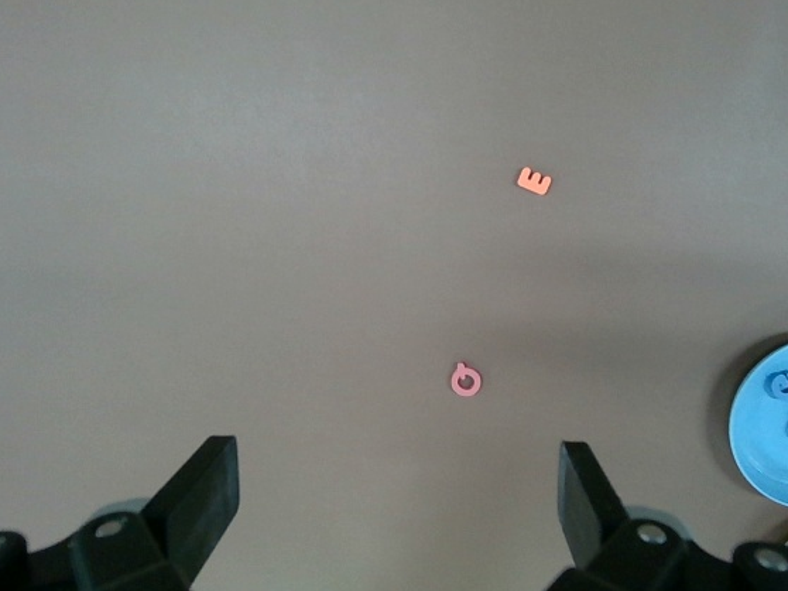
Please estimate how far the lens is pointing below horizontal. 77°
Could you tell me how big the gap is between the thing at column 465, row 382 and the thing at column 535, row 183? 20.0 cm
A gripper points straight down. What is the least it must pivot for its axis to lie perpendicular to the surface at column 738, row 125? 0°
